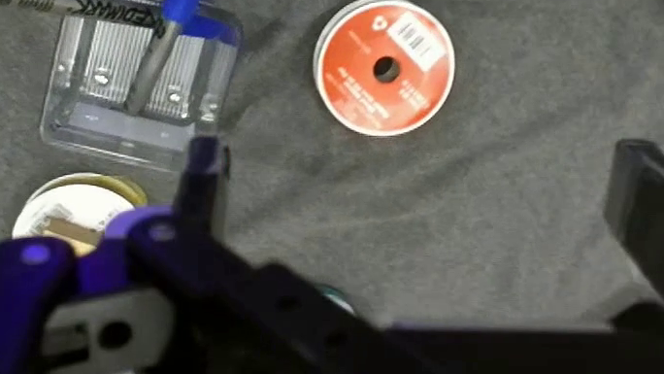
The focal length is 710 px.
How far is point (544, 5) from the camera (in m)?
0.55
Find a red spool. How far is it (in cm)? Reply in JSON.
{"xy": [383, 99], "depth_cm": 52.6}
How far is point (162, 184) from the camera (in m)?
0.54
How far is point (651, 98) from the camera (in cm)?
58.2
